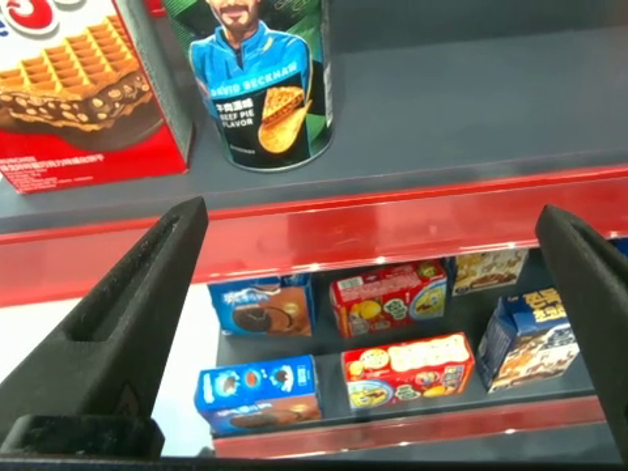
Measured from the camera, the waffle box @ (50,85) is 199 millimetres away.
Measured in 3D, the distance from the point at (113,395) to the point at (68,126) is 181 millimetres.
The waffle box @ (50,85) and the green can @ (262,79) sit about 95 millimetres from each other.
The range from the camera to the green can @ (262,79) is 200 millimetres.
